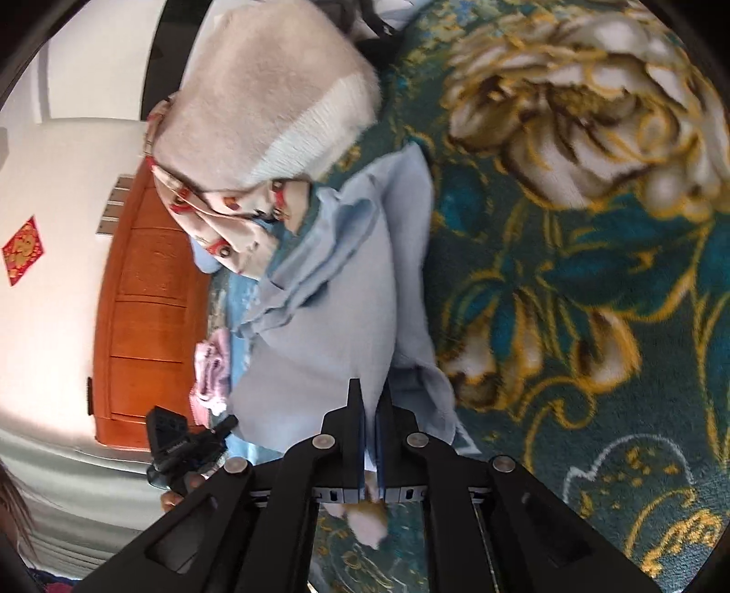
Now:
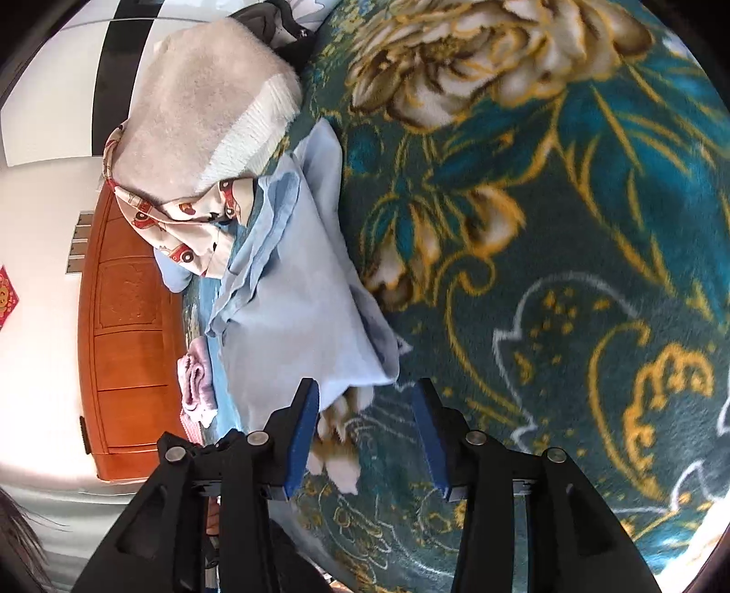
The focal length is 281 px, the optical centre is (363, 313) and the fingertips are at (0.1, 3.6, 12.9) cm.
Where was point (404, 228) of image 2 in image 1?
[502, 322]
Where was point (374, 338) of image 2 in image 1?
[431, 423]
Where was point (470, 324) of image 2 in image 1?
[551, 453]
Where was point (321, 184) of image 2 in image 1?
[402, 226]
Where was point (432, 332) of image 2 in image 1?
[508, 447]
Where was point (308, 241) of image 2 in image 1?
[371, 286]
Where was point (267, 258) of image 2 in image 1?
[314, 289]
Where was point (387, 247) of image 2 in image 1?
[477, 334]
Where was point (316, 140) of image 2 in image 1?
[402, 167]
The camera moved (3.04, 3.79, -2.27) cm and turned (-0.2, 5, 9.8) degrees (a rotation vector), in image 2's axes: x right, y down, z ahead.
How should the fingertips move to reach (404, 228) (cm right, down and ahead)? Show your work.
Same point in image 1: (502, 322)
Lens distortion: small
With the camera's turn undone = (502, 322) rotated by (0.2, -5, -9.8) degrees = (472, 300)
Parallax in y = 300 - 228 = 72 px
Pixels from centre = 300 - 313 = -13 px
Depth = (focal length × move down - pixels from centre × move ahead) / parallax = (281 × 3.79 - (-13) × (-2.27)) / 72 = (1064.99 - 29.51) / 72 = 1035.48 / 72 = 14.4 cm
Right of the camera ≈ 2.1 cm
Down from the camera ≈ -4.5 cm
From the fingertips = (right, down, depth) - fingertips = (2.1, -4.5, 14.4) - (0.1, 3.6, 12.9) = (2.0, -8.1, 1.5) cm
Between the fingers? no
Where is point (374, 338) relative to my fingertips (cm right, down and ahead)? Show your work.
Same point in image 1: (431, 423)
Lens distortion: too large to triangulate
Depth by eye ≈ 15.2 cm
Right of the camera = (x - centre x) × depth / focal length = (374 - 363) × 15.2 / 281 = 0.6 cm
Down from the camera = (y - centre y) × depth / focal length = (338 - 313) × 15.2 / 281 = 1.4 cm
From the fingertips = (right, down, depth) - fingertips = (0.6, 1.4, 15.2) - (0.1, 3.6, 12.9) = (0.5, -2.2, 2.3) cm
Between the fingers? no
